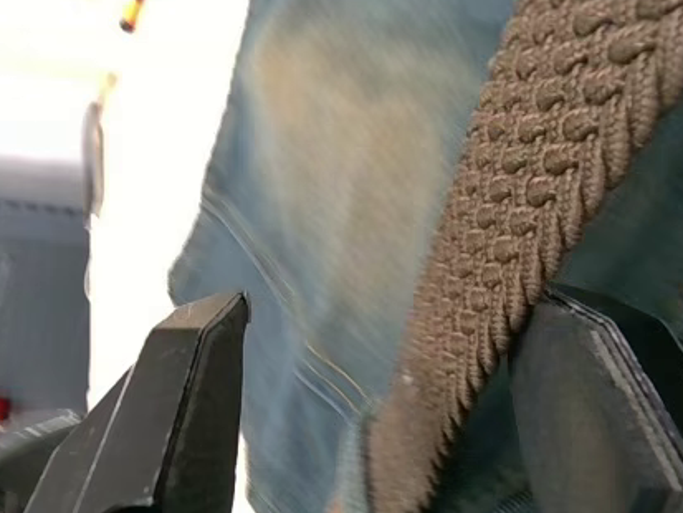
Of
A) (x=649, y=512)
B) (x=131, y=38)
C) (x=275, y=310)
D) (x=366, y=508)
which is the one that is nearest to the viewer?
(x=649, y=512)

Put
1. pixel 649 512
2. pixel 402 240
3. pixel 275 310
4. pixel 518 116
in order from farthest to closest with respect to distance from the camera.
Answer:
pixel 275 310 → pixel 402 240 → pixel 518 116 → pixel 649 512

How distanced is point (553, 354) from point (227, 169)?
0.240 metres

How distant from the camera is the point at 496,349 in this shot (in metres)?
0.091

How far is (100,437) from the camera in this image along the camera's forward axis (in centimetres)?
6.5

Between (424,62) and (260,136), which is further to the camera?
(260,136)

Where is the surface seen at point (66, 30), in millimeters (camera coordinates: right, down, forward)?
(-315, -258, 765)

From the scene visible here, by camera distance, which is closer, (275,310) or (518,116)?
(518,116)

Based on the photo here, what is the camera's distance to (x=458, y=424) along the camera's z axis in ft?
0.319

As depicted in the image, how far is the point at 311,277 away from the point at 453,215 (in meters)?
0.115

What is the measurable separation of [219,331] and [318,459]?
12.8 cm

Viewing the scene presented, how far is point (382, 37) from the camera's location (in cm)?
18.0

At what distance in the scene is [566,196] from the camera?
79mm

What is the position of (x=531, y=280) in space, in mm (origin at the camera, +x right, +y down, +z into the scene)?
(25, 3, 84)

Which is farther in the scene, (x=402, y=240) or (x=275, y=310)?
(x=275, y=310)

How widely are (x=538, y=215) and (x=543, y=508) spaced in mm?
37

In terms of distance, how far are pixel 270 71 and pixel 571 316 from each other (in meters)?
0.201

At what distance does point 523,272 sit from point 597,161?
0.057ft

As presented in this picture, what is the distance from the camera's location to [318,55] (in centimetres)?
21.6

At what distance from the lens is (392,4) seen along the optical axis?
0.177 meters

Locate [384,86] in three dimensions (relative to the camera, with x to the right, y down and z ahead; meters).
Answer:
(0.012, -0.046, 0.178)

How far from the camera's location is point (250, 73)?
0.274m

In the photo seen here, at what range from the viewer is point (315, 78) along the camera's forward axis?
217 millimetres
